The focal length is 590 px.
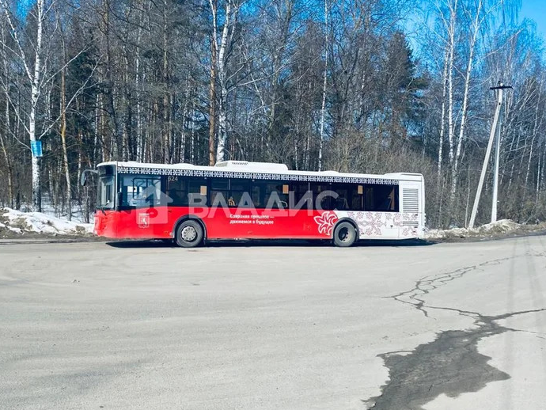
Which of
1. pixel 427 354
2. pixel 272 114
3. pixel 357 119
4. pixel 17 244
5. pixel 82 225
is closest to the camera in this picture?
pixel 427 354

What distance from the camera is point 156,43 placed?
2746 centimetres

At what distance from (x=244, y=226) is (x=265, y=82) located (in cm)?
1169

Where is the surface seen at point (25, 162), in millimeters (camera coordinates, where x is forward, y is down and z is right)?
(31889, -2364, -13786)

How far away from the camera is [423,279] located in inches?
524

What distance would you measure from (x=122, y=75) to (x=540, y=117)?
140ft

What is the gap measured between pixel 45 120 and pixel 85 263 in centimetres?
1463

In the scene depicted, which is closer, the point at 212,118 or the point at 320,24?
the point at 212,118

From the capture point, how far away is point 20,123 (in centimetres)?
3317

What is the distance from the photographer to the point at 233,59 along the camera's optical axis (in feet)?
88.0

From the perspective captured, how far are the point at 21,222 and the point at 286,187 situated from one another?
10.1m

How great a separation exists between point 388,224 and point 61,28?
17030 mm

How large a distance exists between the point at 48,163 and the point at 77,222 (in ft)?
29.8

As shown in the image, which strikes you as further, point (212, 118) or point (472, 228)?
point (472, 228)

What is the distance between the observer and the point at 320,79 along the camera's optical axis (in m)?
33.9

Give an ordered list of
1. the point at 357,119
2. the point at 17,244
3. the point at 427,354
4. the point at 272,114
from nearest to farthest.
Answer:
the point at 427,354, the point at 17,244, the point at 272,114, the point at 357,119

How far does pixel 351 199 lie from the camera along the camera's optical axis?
22.0 m

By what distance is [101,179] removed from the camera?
61.5 feet

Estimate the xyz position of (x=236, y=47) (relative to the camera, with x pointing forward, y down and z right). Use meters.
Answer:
(26.22, -7.03, -1.62)

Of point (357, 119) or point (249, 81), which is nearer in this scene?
point (249, 81)

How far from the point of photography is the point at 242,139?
3177 centimetres

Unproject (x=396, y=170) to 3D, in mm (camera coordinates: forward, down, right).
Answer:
(31454, -1813, 6443)

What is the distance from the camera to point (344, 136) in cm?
3112
